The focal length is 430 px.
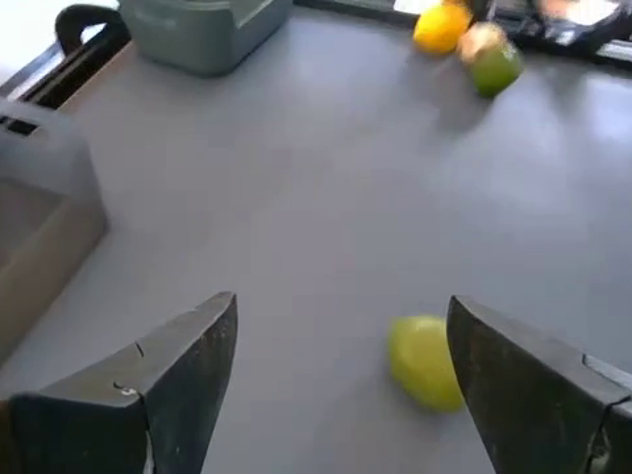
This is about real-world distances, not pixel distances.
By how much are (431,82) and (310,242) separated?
256mm

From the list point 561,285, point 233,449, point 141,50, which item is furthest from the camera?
point 141,50

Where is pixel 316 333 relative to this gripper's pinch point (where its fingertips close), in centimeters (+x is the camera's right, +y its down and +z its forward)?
(-0.5, 4.4, 17.4)

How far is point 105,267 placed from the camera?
0.302m

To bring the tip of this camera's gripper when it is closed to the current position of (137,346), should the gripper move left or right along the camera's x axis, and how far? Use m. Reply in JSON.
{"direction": "left", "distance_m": 0.036}

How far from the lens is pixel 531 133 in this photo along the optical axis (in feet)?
1.401

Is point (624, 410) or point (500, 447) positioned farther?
point (500, 447)

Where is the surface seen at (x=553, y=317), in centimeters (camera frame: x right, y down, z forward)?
(16.6, 5.7, 30.4)

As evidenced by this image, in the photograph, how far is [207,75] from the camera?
44.1cm

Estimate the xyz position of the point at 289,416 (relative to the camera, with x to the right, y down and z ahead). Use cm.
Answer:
(-1.6, 10.6, 25.0)

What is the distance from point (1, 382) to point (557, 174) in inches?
18.05

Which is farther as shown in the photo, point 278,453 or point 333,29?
point 333,29

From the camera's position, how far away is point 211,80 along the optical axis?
443 mm

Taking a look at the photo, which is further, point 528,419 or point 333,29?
point 333,29

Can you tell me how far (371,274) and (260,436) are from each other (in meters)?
0.135

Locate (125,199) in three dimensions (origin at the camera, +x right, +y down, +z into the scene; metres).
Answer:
(-0.156, -0.031, 0.341)

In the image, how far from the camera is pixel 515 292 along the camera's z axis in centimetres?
31.4

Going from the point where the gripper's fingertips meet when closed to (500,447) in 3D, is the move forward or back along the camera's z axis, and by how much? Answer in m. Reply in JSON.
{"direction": "back", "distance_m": 0.029}

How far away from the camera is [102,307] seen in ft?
0.928

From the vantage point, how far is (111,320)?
277 mm

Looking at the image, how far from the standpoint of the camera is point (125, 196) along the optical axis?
0.342 metres

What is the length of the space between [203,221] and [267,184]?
64 millimetres

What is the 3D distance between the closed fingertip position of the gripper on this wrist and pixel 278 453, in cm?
16.6

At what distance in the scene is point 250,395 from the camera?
0.255m

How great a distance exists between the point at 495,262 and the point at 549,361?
277 mm

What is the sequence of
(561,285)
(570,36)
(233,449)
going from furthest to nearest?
(570,36) → (561,285) → (233,449)
